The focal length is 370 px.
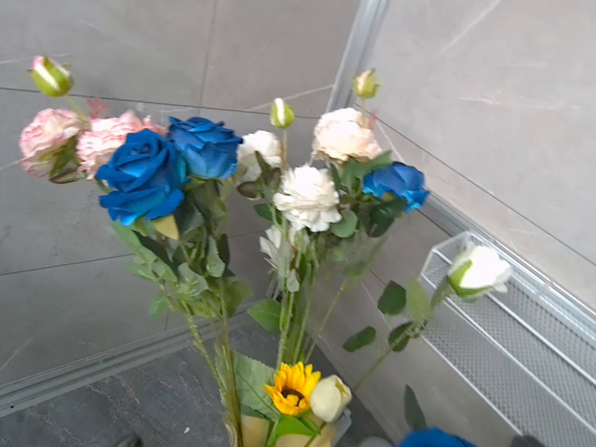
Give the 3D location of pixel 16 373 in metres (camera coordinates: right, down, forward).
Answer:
(-0.470, 0.238, 0.661)

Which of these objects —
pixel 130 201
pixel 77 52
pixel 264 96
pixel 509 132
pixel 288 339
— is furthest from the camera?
pixel 264 96

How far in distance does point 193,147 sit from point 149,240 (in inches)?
3.35

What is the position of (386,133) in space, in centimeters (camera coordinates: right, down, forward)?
(16.9, -15.7, 68.5)

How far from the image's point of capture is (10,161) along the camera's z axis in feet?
1.615

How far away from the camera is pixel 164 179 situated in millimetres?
291

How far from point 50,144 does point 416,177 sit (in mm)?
358

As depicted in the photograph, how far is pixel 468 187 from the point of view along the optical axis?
1.866 feet

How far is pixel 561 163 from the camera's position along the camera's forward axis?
46.2cm

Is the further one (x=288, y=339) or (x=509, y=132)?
(x=509, y=132)

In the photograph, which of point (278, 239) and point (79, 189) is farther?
point (79, 189)

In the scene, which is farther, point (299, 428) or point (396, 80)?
point (396, 80)

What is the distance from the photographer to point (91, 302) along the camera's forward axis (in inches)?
26.43

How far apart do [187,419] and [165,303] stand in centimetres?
35.5

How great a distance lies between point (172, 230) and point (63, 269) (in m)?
0.416

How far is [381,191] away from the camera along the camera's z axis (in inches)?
16.19

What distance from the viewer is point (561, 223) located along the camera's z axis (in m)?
0.470

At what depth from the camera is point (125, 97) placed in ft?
1.718

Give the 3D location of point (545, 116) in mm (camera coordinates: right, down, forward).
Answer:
(336, -136, 472)

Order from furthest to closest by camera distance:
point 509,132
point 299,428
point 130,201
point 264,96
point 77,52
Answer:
point 264,96, point 509,132, point 77,52, point 299,428, point 130,201

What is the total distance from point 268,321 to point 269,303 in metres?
0.018

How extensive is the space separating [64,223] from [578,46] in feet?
2.395

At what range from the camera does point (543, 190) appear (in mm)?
483
